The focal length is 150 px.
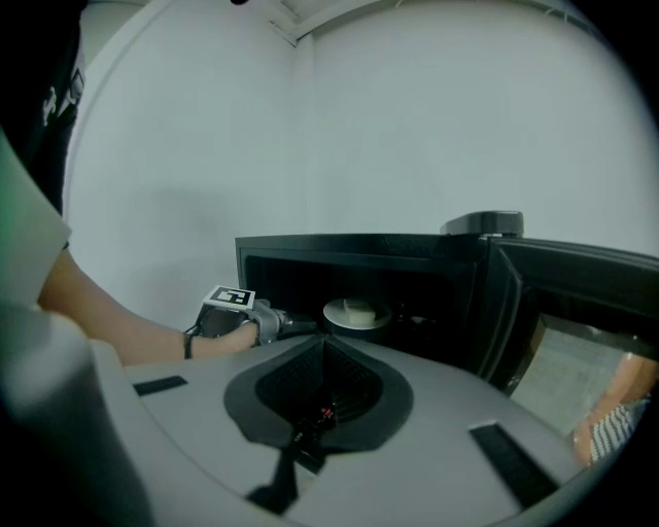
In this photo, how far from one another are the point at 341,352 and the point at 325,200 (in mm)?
696

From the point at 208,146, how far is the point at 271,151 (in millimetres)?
301

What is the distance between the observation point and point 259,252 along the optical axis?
24.3 cm

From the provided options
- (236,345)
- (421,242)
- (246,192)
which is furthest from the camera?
(246,192)

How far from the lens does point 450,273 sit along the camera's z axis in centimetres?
10.8

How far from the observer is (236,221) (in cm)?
57.2

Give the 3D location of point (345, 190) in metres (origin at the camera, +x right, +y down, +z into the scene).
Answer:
(0.072, -0.310, 0.637)

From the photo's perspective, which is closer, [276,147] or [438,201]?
[438,201]

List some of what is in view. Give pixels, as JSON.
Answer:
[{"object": "white plate", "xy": [350, 316]}]

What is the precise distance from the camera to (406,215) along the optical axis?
52.9 cm

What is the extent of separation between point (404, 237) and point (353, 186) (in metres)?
0.574

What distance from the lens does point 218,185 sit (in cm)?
49.5

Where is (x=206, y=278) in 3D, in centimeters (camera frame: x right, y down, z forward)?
(-46.1, 6.1, 49.6)

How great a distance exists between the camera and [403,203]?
528 mm

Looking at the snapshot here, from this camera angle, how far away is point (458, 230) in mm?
94

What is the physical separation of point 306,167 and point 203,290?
2.413 feet

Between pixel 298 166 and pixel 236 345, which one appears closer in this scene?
pixel 236 345

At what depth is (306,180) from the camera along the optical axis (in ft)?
2.409
